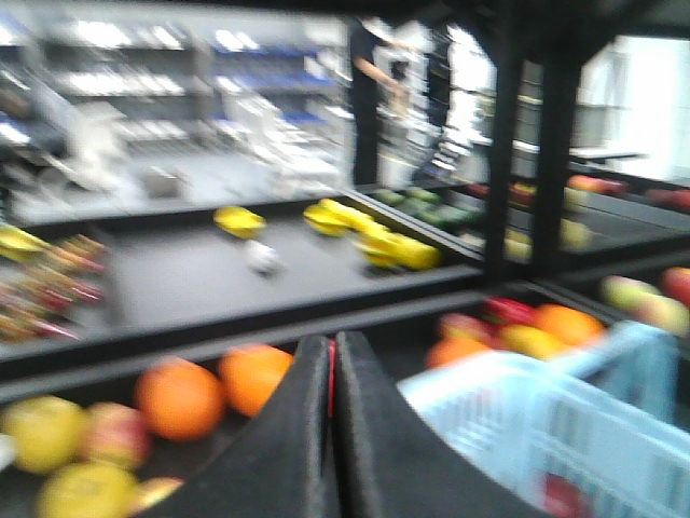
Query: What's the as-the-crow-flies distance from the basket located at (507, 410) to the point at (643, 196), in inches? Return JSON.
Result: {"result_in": 66.3}
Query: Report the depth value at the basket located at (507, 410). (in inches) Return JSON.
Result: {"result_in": 23.3}
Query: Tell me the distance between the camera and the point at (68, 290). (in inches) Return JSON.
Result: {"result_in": 42.1}
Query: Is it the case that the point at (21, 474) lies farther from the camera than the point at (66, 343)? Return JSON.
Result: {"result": false}
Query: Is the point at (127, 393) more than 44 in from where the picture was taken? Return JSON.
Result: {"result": false}
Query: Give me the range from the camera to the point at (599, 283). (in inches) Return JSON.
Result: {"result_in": 41.6}
